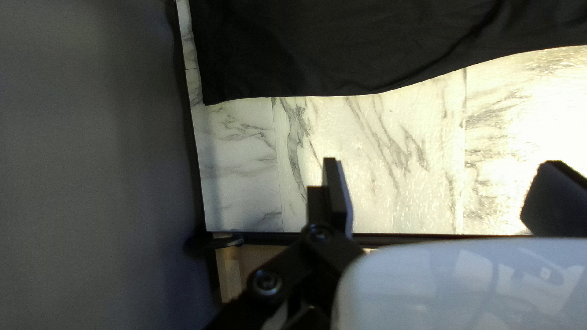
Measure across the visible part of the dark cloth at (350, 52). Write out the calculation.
Real span ≈ 50.7 cm
Endpoints: (197, 52), (522, 52)
Apparent span = 522 - 197 = 325 px
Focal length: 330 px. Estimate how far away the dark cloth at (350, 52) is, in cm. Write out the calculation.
Distance = focal length × real span / apparent span = 330 × 50.7 / 325 = 51.5 cm
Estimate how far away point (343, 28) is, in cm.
51.9
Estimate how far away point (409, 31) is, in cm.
49.9
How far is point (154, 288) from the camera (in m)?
0.550
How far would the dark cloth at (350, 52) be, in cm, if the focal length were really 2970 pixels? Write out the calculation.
Distance = focal length × real span / apparent span = 2970 × 50.7 / 325 = 463.3 cm
